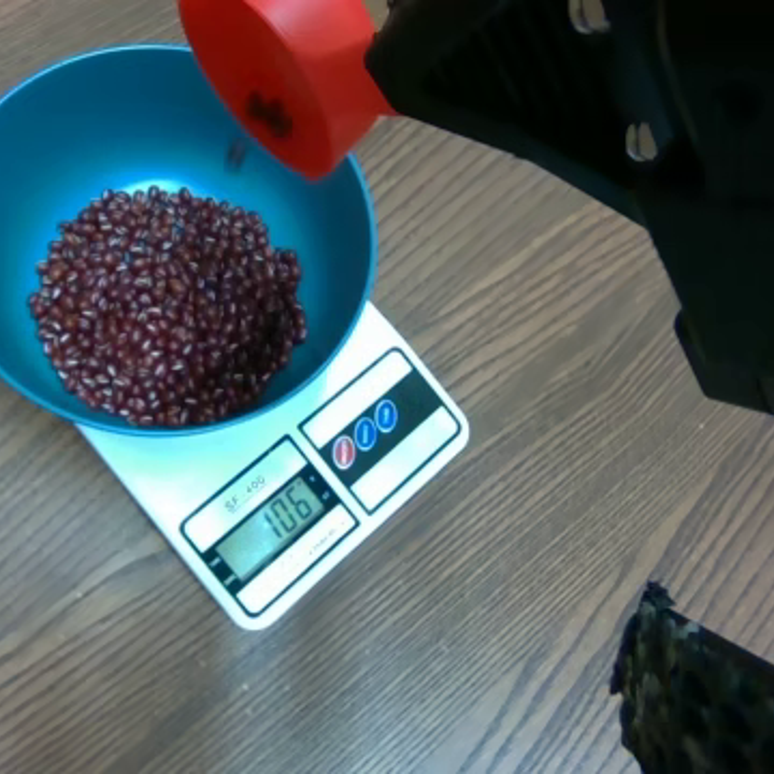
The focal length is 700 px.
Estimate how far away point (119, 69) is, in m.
0.29
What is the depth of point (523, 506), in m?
0.36
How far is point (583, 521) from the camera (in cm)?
36.6
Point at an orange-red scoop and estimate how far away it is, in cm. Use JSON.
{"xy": [280, 50], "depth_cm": 17.1}
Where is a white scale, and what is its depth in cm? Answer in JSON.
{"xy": [265, 495], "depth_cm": 32.6}
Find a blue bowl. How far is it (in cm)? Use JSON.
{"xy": [117, 121], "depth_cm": 31.7}
